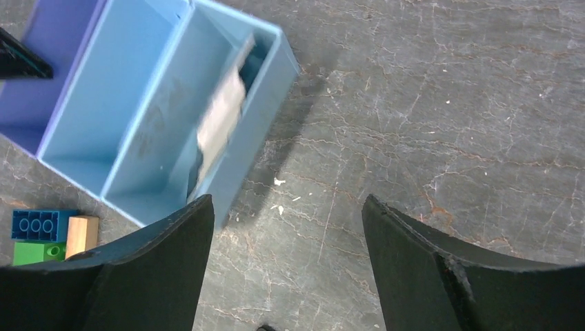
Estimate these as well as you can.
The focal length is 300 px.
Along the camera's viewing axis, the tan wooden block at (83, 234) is 30.0 centimetres out.
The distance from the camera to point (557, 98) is 22.0 centimetres.
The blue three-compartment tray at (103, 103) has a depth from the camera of 26.8 centimetres.
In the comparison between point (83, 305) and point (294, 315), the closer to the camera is point (83, 305).
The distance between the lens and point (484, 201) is 22.7 centimetres.
